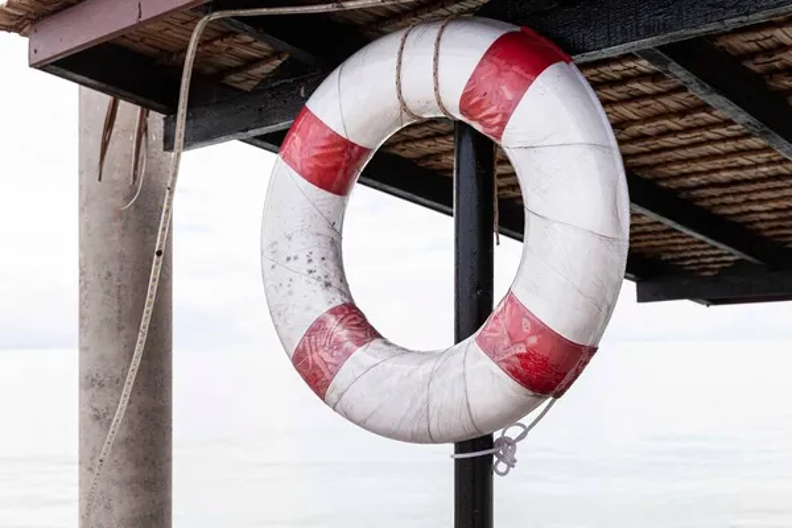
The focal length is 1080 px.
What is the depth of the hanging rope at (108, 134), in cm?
420.3
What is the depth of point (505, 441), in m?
2.742
